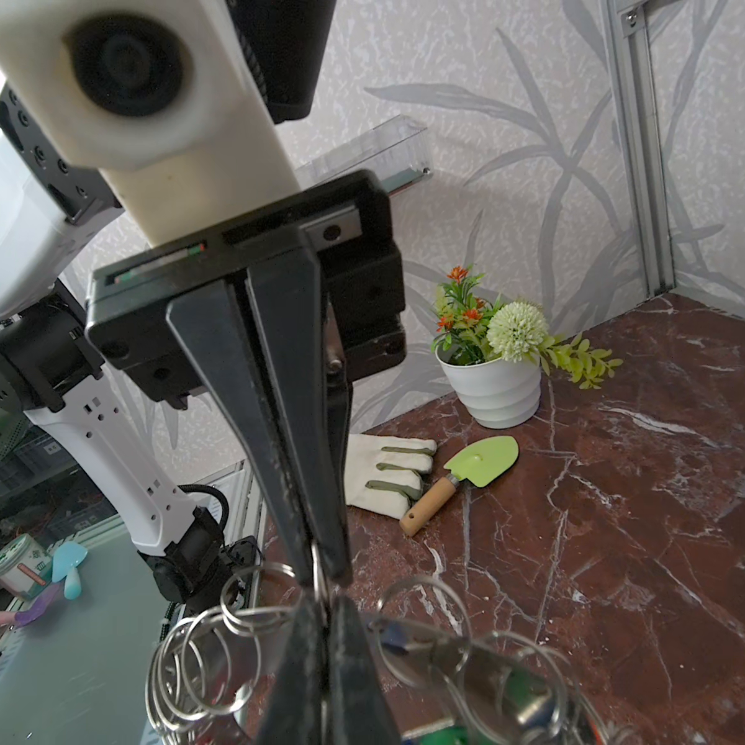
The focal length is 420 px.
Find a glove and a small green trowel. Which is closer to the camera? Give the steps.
Glove: pixel (387, 464), depth ~ 61.4 cm
Small green trowel: pixel (482, 461), depth ~ 54.5 cm
Depths: 54.5 < 61.4
Answer: small green trowel
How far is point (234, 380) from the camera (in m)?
0.110
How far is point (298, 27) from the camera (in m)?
0.151
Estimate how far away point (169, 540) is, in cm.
46.7
